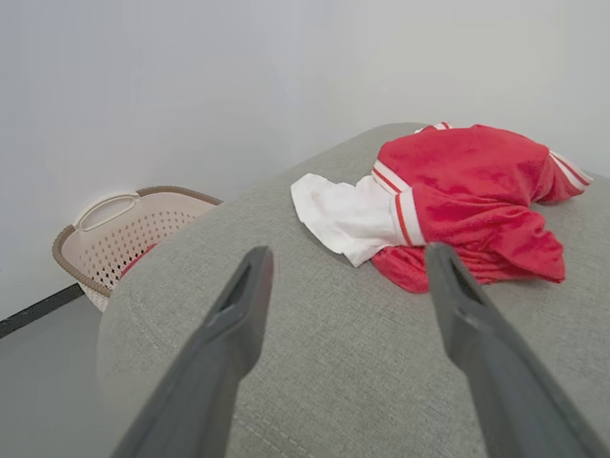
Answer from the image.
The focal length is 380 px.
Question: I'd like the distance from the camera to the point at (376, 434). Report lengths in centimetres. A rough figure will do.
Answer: Approximately 21 centimetres.

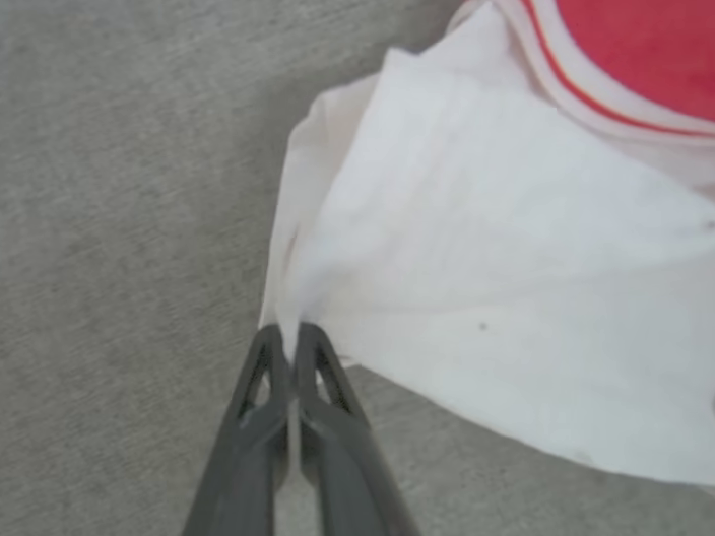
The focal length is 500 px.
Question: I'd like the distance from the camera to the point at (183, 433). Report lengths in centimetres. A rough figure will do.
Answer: Approximately 15 centimetres.

